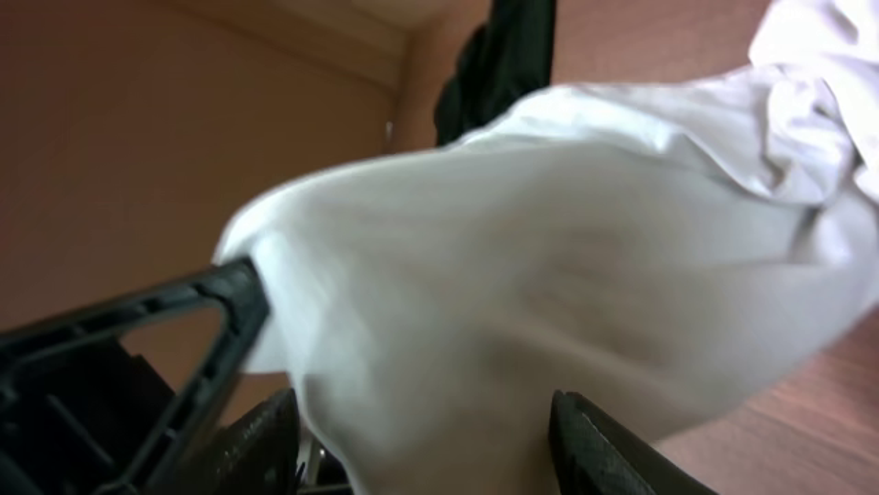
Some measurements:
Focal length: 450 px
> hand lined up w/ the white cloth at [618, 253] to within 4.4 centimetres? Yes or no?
no
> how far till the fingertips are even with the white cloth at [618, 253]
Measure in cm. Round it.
approximately 5 centimetres
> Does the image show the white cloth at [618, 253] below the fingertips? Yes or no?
no
